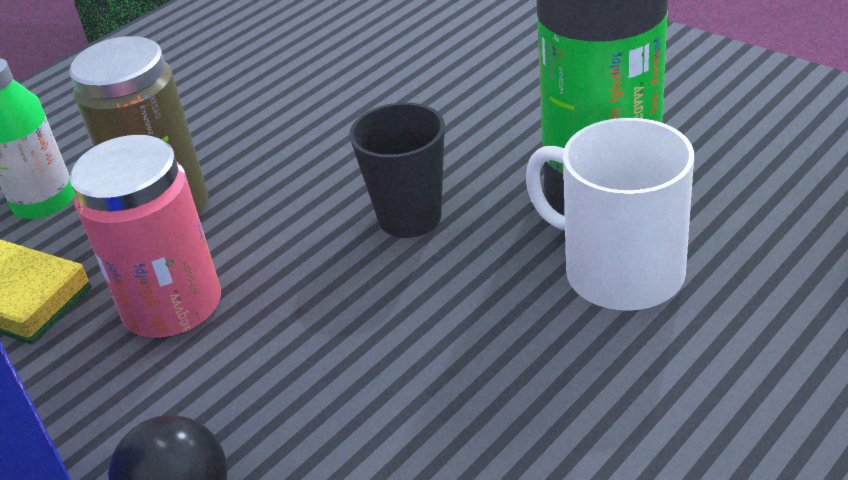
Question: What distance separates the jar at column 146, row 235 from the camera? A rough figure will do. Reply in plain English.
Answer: Approximately 681 millimetres.

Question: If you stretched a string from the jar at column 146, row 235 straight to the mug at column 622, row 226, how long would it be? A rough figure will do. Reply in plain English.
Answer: Looks like 305 millimetres.

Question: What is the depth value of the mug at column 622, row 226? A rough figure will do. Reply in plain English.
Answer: That's 670 millimetres.

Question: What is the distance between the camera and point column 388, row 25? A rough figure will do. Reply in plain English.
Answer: Somewhere near 1058 millimetres.

